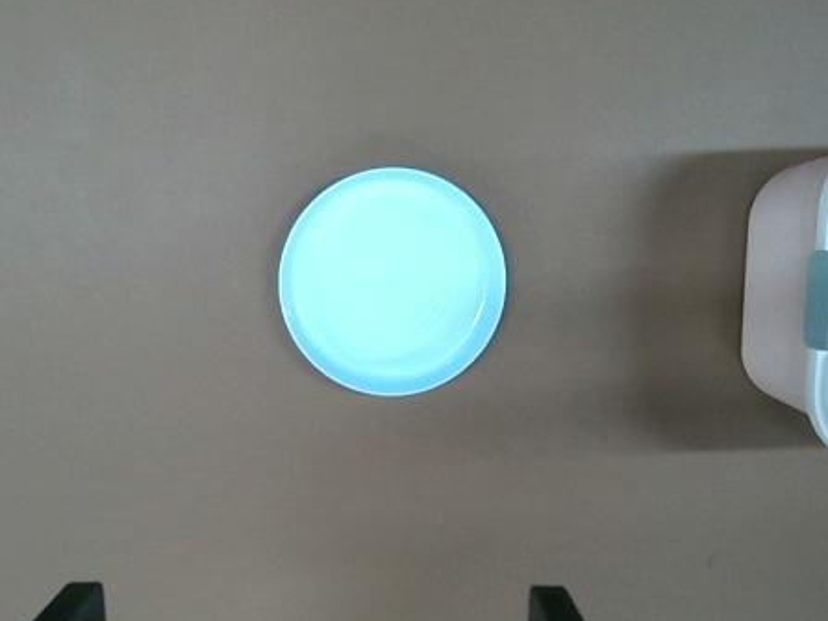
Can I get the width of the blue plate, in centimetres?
18 centimeters
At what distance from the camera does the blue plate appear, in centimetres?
60 centimeters
